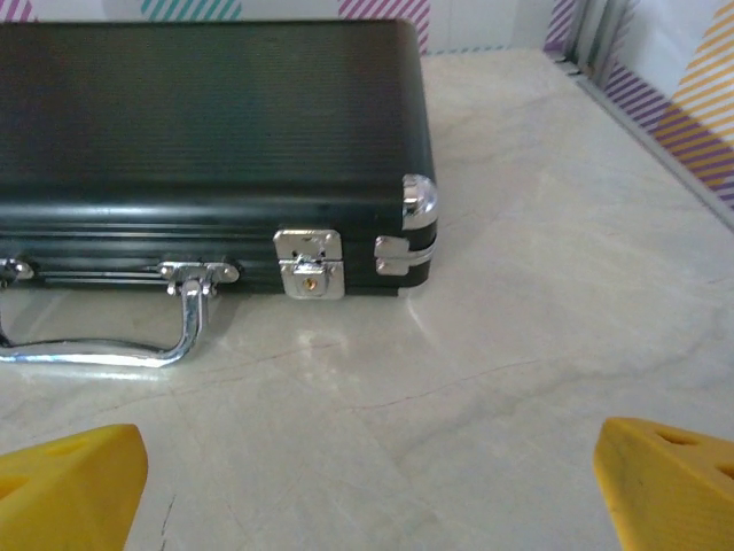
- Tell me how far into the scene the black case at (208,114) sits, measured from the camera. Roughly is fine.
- 9 inches.
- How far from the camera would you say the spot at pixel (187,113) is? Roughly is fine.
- 9 inches.
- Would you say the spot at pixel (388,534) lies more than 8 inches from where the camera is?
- No.
